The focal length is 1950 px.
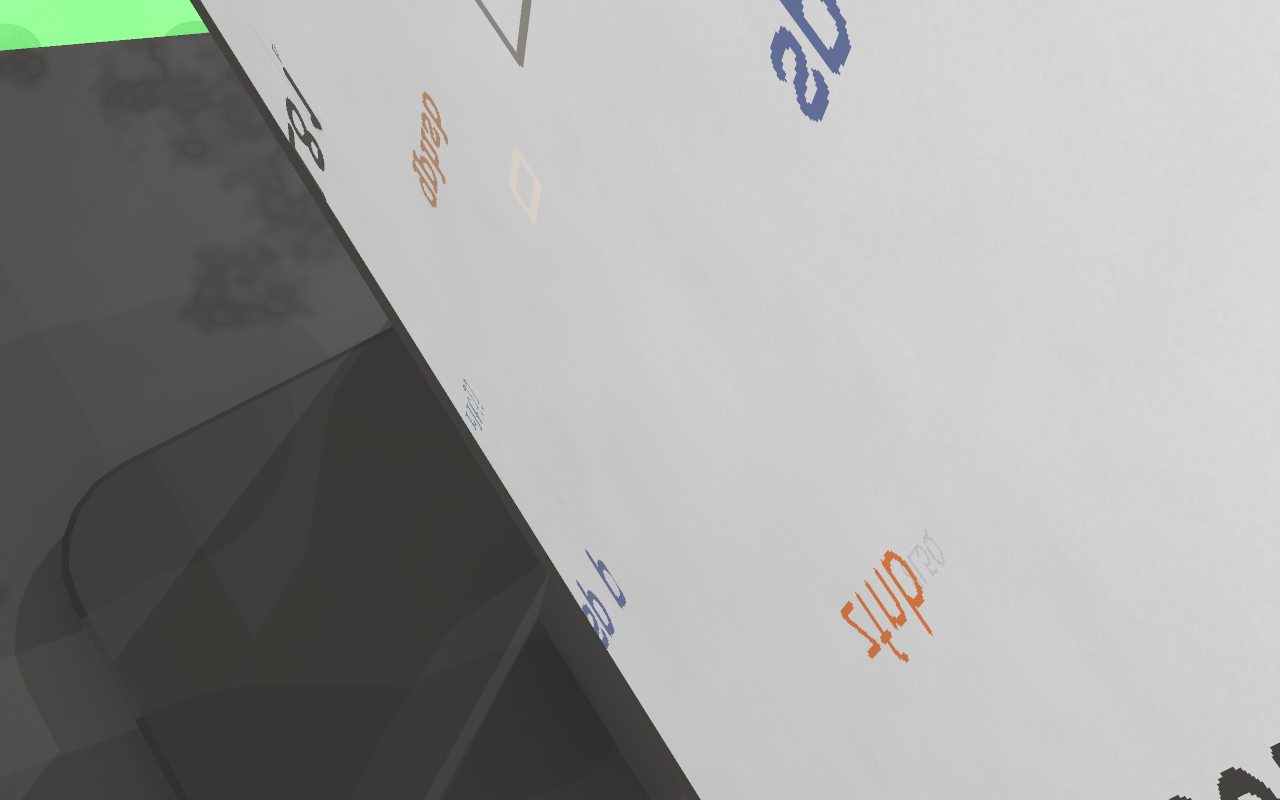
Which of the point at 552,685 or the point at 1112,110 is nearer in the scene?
the point at 1112,110

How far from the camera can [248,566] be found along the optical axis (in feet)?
1.486

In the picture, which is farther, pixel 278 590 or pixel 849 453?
pixel 278 590

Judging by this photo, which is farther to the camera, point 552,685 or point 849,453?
point 552,685

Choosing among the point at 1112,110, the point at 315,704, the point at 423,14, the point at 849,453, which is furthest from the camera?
the point at 315,704

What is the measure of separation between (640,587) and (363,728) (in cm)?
13.9

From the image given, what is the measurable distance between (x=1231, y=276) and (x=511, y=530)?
0.332 metres

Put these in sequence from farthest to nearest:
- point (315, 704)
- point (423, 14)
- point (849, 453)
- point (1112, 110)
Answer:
point (315, 704) > point (423, 14) > point (849, 453) > point (1112, 110)

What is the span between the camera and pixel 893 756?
0.256 m

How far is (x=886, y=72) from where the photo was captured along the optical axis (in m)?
0.173

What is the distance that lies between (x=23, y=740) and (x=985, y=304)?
1.071 ft

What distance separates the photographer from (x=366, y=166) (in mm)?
354

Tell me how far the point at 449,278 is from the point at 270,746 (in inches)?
5.83

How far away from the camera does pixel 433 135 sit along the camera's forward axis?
0.307 meters

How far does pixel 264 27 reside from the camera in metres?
0.372

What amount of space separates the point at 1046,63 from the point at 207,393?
35.6 cm

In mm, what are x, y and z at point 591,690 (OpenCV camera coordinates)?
(-11, 66, 444)

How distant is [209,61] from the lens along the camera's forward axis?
0.514m

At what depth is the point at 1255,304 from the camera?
14.2 centimetres

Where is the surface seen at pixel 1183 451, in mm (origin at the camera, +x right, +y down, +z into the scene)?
(45, 4, 160)

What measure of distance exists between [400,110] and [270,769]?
182 millimetres

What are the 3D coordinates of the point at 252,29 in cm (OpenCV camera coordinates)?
(-7.6, -7.3, 38.1)

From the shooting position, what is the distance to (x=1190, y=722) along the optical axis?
18.1 cm
